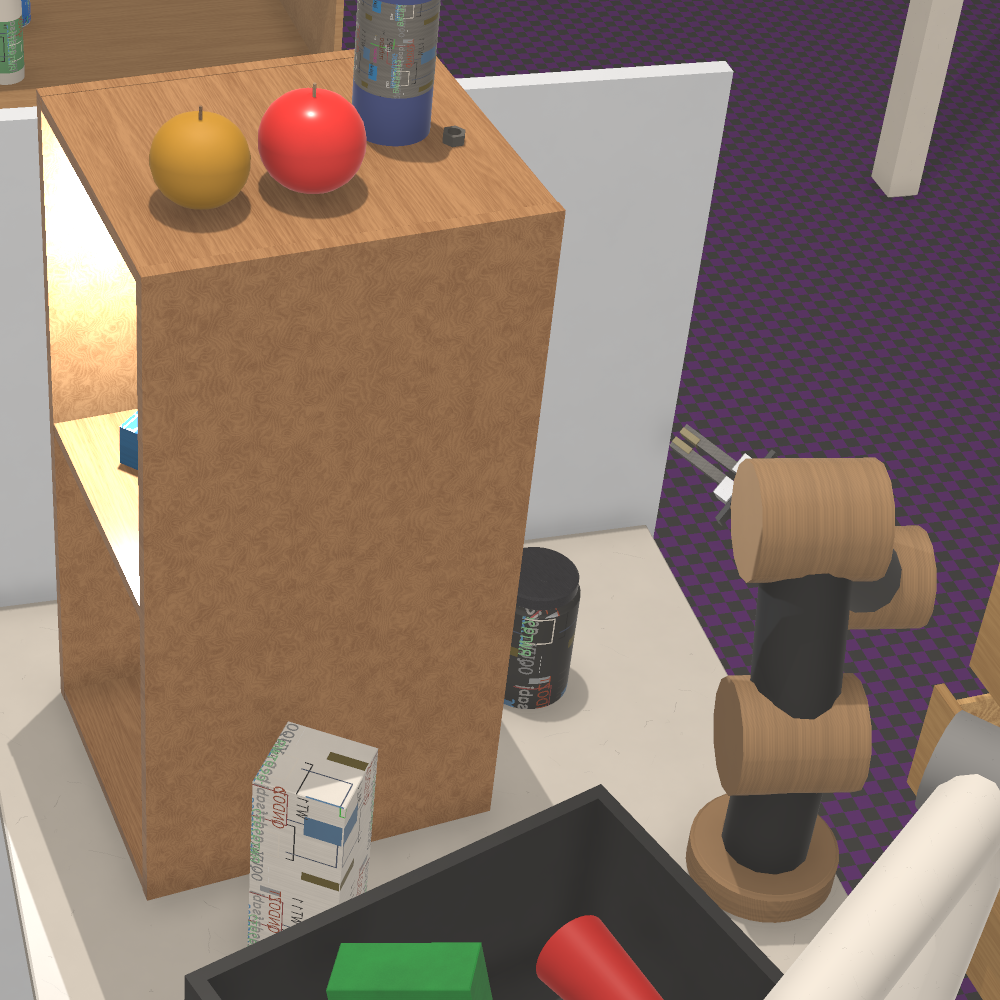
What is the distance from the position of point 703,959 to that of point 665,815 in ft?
0.966

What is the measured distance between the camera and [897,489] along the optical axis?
11.515 ft

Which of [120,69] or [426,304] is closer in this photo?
[426,304]

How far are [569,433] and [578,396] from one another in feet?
0.148

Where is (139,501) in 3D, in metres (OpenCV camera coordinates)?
(-0.262, 0.001, 1.655)

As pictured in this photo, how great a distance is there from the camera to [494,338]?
1.688 metres

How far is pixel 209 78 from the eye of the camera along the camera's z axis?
1746 mm

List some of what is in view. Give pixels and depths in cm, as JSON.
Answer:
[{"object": "box", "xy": [309, 828], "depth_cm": 176.6}, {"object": "jar", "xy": [542, 629], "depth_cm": 206.5}]

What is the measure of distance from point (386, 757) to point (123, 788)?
0.806ft

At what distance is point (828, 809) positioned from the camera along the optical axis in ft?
9.704

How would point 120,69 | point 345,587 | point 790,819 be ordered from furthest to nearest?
1. point 120,69
2. point 790,819
3. point 345,587

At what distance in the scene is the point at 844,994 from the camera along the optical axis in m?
1.409

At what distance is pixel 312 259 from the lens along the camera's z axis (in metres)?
1.574

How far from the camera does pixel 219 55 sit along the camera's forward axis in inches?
111.05

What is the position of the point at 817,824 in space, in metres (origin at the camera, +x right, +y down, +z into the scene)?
(0.280, 0.286, 2.003)

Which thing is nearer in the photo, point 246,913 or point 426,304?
point 426,304

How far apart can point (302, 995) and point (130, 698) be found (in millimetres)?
447

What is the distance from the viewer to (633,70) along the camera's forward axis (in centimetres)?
202.8
